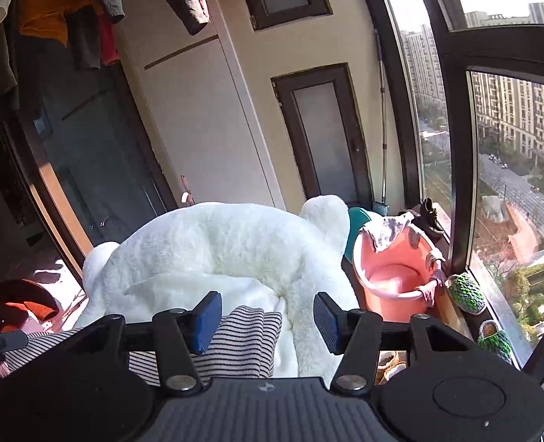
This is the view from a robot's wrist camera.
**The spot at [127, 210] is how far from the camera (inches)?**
69.8 inches or so.

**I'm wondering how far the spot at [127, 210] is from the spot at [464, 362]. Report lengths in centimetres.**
Around 200.1 centimetres, point to point.

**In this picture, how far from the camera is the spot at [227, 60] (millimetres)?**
Close to 1435 millimetres.

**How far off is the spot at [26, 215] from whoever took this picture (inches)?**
Looks like 105.7 inches.

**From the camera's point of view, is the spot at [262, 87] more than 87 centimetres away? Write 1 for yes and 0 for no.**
1

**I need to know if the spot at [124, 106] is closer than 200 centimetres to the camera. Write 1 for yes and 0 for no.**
1

